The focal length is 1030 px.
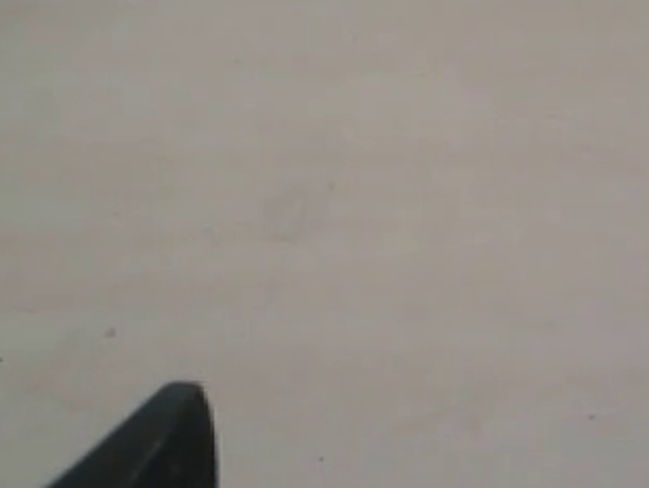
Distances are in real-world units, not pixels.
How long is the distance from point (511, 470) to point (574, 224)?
12.9 cm

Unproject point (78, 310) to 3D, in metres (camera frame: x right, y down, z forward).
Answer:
(-0.092, 0.024, 0.411)

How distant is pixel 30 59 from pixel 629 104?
319mm

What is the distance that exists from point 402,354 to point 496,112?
16.8 centimetres

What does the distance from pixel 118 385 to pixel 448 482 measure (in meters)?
0.123

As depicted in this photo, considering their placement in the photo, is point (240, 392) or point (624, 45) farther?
point (624, 45)

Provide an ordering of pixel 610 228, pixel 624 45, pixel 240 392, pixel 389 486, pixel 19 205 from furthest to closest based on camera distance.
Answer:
pixel 624 45 → pixel 19 205 → pixel 610 228 → pixel 240 392 → pixel 389 486

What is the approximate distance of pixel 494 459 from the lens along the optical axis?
330 millimetres

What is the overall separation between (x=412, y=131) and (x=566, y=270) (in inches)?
4.79

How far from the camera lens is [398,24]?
1.887 ft

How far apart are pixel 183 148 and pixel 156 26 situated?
0.440 feet

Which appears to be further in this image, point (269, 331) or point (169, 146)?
point (169, 146)

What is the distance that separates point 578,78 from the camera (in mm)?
510

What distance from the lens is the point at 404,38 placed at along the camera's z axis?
56.1 cm

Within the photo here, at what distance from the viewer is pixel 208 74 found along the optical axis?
0.549 m

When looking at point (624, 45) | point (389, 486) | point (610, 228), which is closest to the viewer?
point (389, 486)

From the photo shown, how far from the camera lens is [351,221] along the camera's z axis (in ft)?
1.429

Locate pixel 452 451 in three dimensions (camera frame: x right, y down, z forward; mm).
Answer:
(41, 66, 335)

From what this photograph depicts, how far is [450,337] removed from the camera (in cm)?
37.5

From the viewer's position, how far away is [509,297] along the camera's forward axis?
387 millimetres

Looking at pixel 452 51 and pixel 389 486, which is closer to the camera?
pixel 389 486

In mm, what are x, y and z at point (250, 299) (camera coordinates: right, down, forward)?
(-27, 21, 404)

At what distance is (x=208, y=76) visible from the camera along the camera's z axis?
0.547 meters
